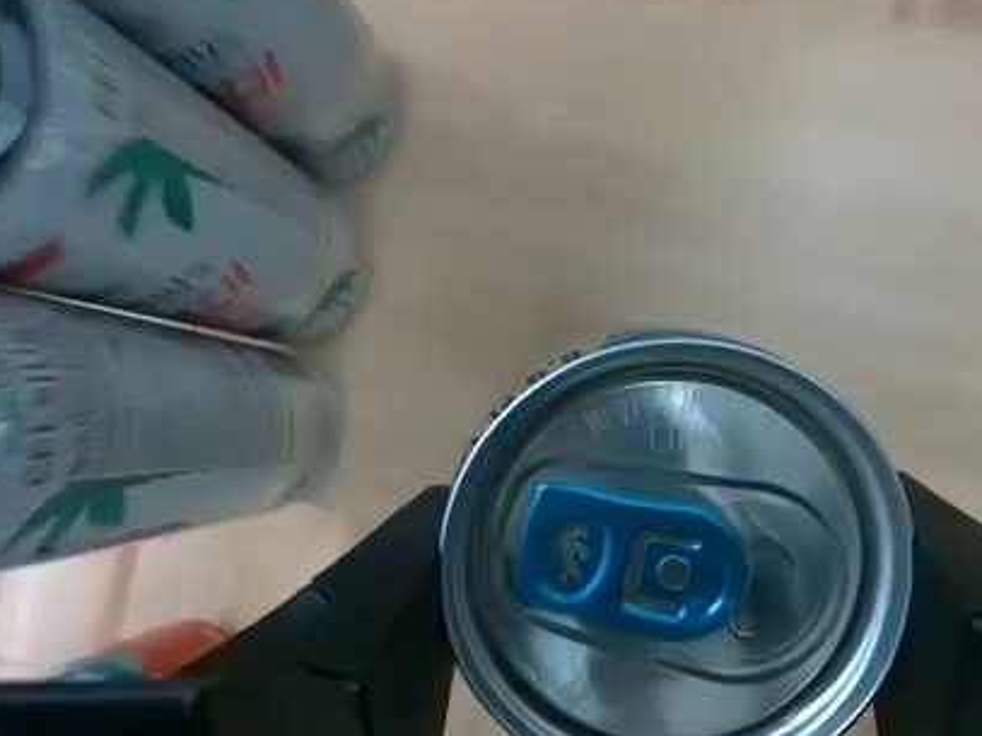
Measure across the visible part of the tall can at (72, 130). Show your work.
True span ~ 4.8 cm
Edge pixels: (37, 288), (98, 19)
Apparent span = sqrt((98 - 37)**2 + (288 - 19)**2) = 276 px
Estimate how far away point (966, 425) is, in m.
0.241
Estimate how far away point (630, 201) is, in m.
0.263
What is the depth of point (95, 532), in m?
0.154
